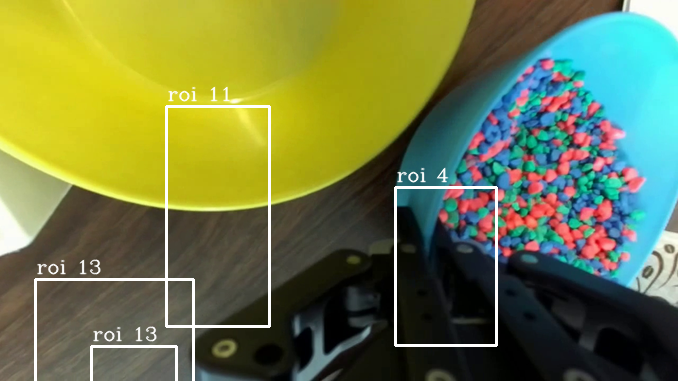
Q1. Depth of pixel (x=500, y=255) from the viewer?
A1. 9.3 in

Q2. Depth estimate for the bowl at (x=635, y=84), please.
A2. 8.2 in

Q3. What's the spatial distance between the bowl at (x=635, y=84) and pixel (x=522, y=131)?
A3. 2.3 in

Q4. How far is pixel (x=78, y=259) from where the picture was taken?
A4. 7.0 in

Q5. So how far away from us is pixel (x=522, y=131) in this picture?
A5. 9.2 in

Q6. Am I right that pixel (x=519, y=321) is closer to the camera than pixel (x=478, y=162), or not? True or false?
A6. True

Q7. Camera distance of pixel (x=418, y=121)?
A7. 8.8 in

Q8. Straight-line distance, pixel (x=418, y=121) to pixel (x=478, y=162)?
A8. 1.7 in

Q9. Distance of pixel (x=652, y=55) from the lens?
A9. 7.4 in

